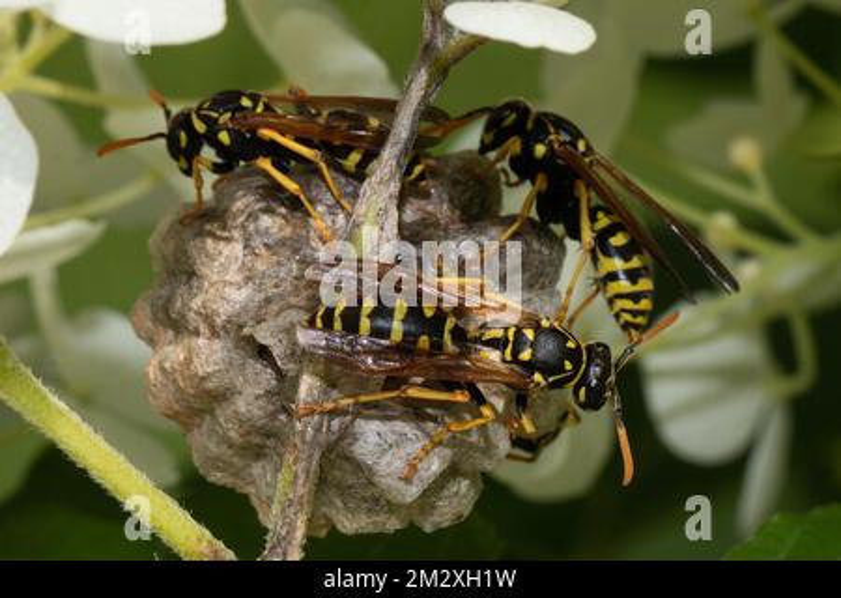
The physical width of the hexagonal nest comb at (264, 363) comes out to 22 mm.
